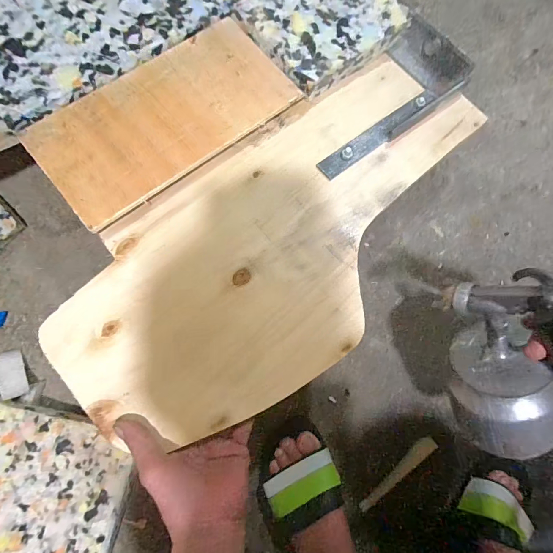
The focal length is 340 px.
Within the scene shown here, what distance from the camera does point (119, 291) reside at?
0.35m

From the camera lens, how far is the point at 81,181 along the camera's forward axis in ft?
1.18

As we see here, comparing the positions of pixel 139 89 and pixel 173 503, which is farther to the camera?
pixel 139 89

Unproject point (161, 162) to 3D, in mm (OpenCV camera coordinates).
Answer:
(-126, -125, 371)

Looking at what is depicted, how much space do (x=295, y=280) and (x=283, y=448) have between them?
274 millimetres

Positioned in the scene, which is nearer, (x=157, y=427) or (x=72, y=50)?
(x=157, y=427)

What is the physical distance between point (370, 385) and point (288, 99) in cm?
41.9

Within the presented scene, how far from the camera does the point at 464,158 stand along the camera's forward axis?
1.767 ft

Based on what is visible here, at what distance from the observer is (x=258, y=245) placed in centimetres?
37.8

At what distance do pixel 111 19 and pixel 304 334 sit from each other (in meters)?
0.44

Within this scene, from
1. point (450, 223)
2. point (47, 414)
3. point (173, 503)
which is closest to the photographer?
point (173, 503)

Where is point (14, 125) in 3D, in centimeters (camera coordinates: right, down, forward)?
(-28.2, -16.2, 36.4)

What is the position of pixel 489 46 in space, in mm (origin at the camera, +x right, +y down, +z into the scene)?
(347, -376, 552)

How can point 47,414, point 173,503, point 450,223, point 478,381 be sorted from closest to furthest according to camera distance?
point 173,503, point 478,381, point 47,414, point 450,223

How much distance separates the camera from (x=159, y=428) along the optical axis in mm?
318

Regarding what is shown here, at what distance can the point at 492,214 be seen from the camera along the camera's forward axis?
1.761ft

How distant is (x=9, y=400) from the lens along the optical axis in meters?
0.47

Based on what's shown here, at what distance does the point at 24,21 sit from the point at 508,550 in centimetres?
87.9

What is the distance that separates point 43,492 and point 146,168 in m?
0.43

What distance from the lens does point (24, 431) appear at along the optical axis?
1.471 ft

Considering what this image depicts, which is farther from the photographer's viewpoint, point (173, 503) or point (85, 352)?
point (85, 352)

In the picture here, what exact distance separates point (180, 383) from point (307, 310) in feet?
0.48

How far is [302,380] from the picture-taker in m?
0.35
